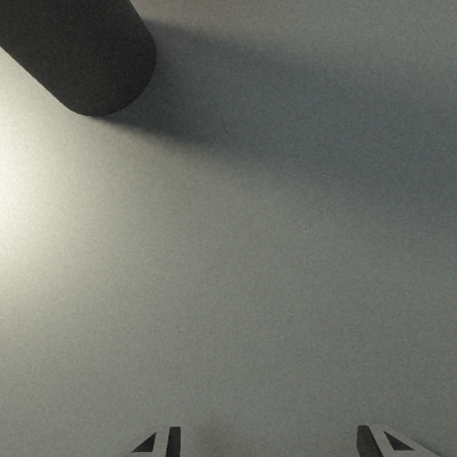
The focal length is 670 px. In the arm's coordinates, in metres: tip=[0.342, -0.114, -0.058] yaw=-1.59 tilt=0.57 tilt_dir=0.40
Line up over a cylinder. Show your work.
Cylinder: pixel (63, 32)
Spot straight below the gripper: (276, 434)
Offset right in the picture ≈ -0.035 m
Offset up in the picture ≈ 0.077 m
Picture right, in the arm's axes = (cos(yaw), sin(yaw)) = (cos(-1.59), sin(-1.59)) = (-0.019, -1.000)
Picture up, in the arm's axes = (-sin(yaw), cos(yaw)) = (1.000, -0.019)
Move = offset right × picture right + offset up × picture up = -0.035 × (-0.019, -1.000) + 0.077 × (1.000, -0.019) = (0.078, 0.034) m
Goal = tip + move = (0.342, -0.114) + (0.078, 0.034) = (0.420, -0.080) m
Distance to move = √(0.078² + 0.034²) = 0.085 m
Already lined up (within 0.02 m)? 0.085 ≥ 0.02, so no
